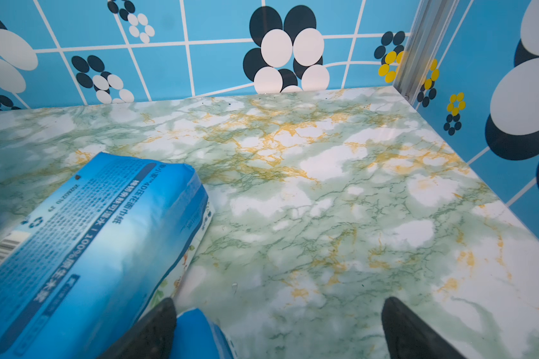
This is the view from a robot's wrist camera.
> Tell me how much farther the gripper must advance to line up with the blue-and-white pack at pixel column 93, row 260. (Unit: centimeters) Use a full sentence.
The forward distance from the fingertips along the gripper's axis to the blue-and-white pack at pixel column 93, row 260 is 2.4 cm.
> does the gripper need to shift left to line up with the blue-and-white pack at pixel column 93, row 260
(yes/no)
Yes.
